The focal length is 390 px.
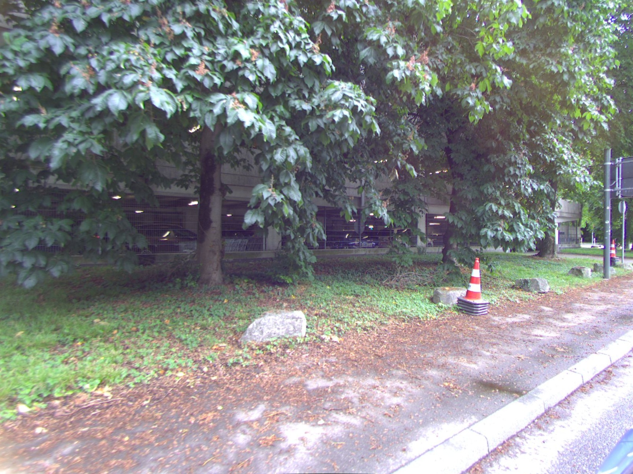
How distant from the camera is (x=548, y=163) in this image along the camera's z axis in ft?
29.6

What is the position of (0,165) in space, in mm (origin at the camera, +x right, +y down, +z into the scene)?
(-3454, -753, 4402)

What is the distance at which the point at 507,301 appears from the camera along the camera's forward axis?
7836 mm

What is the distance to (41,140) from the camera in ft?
11.3

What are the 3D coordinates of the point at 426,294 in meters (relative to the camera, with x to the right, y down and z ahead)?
(2.23, 1.13, 7.91)

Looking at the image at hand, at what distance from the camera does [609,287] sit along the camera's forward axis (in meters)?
10.3

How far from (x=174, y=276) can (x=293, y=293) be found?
2344 millimetres

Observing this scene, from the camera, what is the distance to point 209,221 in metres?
7.00

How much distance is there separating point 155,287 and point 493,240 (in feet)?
20.9

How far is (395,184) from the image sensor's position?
9.30 metres

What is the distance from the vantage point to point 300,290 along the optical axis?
7.48 metres

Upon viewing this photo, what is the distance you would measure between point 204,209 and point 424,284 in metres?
5.16

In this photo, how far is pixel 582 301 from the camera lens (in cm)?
815

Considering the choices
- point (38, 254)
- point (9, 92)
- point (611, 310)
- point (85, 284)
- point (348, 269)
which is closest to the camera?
point (9, 92)

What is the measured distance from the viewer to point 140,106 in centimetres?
270

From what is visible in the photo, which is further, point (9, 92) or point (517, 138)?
point (517, 138)

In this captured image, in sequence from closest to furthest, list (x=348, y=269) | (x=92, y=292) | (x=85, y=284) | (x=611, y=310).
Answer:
(x=92, y=292)
(x=85, y=284)
(x=611, y=310)
(x=348, y=269)

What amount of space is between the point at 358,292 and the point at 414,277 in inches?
90.4

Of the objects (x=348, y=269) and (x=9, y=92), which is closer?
(x=9, y=92)

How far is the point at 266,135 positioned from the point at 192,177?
4.85m

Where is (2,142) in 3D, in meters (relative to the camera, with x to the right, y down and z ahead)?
(-3.26, -0.95, 4.18)

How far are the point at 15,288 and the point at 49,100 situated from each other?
12.3 ft

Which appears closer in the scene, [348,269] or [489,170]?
[489,170]
